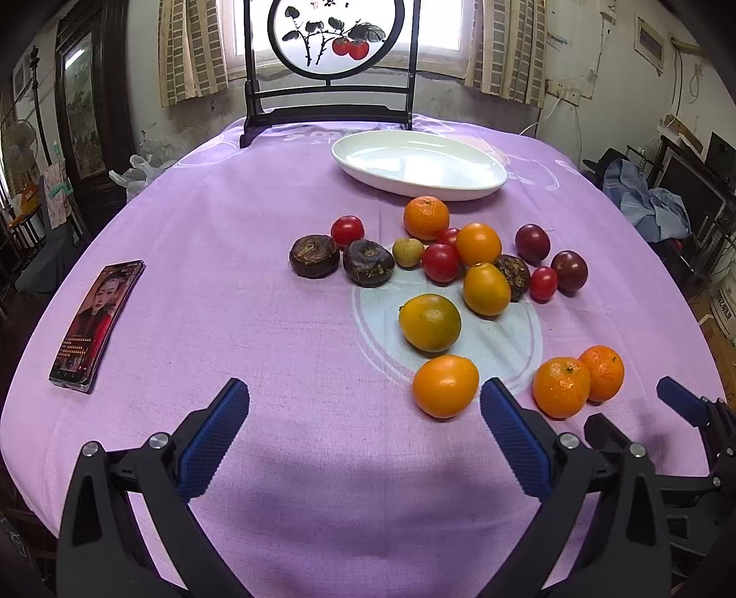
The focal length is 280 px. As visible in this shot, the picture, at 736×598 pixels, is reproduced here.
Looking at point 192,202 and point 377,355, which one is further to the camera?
point 192,202

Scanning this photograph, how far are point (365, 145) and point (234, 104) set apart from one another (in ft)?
3.351

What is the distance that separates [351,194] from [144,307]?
0.264 metres

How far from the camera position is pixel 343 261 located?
228 millimetres

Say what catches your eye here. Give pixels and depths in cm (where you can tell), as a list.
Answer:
- empty white oval plate (416,166): 39.3 cm
- black-framed round painted screen (331,55)
- purple tablecloth (229,322): 20.0 cm
- smooth orange fruit (445,385): 14.2 cm
- phone (96,324)

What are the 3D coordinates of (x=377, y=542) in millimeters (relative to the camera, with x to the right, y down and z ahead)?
(7, 124, 107)

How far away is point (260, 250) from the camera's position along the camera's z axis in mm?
256

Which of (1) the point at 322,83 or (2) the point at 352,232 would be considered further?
(1) the point at 322,83

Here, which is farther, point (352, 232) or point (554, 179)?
point (554, 179)

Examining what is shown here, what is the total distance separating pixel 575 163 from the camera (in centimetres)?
99.9

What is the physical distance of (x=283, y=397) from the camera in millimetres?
164

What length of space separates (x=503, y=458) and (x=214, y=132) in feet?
4.960

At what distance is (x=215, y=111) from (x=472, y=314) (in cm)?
141.1

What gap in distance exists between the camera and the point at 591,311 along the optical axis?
0.703 ft

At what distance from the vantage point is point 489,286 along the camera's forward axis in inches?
7.45

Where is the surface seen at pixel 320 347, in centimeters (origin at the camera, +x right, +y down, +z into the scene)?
(-2.9, 3.1, 18.9)

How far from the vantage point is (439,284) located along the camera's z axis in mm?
232

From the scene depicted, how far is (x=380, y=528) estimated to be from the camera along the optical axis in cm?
11.3
